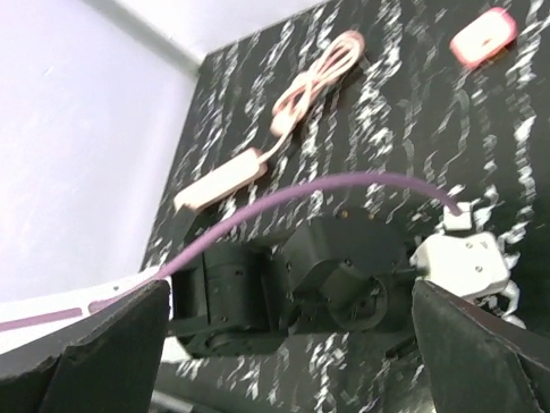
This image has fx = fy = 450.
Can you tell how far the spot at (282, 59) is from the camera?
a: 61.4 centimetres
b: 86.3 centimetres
b
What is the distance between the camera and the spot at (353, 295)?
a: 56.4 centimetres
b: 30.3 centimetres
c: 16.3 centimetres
b
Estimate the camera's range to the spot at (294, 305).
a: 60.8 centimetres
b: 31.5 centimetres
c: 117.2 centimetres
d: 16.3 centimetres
b
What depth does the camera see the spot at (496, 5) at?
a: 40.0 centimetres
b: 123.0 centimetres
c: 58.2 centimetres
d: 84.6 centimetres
c
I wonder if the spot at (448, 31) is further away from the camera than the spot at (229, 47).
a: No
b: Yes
a
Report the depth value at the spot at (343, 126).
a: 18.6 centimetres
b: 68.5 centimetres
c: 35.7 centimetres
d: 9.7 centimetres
b
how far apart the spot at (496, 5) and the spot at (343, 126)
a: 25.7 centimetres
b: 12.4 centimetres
a
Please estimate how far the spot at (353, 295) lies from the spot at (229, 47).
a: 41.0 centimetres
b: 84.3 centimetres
b
